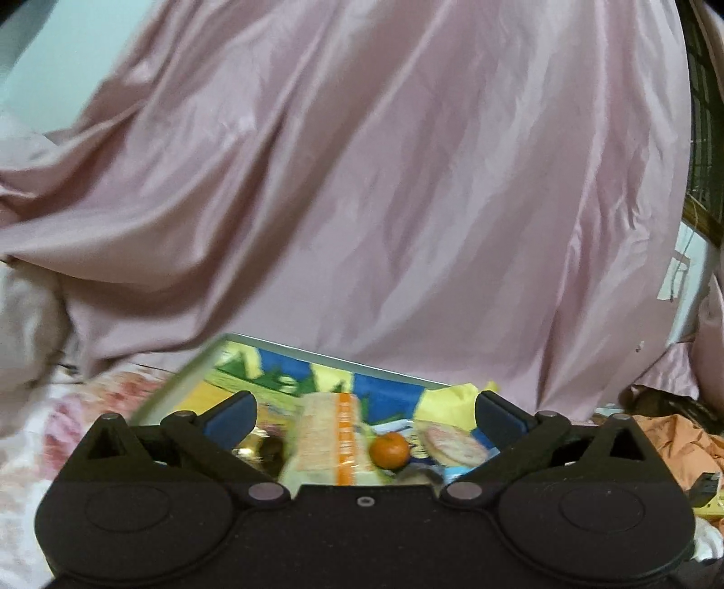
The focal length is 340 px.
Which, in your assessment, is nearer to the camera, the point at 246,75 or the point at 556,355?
the point at 246,75

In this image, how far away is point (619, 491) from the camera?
0.048 metres

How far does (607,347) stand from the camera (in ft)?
1.718

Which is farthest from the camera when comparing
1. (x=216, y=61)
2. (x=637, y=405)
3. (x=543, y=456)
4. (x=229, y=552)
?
(x=637, y=405)

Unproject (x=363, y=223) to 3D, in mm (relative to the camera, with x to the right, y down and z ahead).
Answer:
(-3, -134, 503)

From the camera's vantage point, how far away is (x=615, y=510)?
0.043 meters

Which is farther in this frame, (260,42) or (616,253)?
(616,253)

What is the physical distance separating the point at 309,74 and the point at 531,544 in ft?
1.527

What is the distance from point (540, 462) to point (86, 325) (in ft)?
1.440

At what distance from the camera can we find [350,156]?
0.492 m

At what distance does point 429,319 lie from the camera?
51.5 cm

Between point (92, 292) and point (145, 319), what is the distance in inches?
3.47

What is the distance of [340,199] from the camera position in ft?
1.655

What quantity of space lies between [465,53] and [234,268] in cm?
49.0

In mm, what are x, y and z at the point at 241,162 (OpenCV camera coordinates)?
(-153, -184, 369)

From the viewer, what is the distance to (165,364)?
36.6 centimetres

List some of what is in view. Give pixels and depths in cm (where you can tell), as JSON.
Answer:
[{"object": "tin tray", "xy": [289, 347]}, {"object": "round pink-wrapped snack", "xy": [453, 442], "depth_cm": 30.2}, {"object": "cracker pack", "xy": [330, 440], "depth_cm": 23.5}, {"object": "pink satin cloth", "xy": [385, 181], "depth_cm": 49.3}, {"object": "floral sheet", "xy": [40, 452]}, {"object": "yellow wrapper", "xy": [452, 399], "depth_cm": 42.1}]

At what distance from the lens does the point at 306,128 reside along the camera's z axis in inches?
14.45
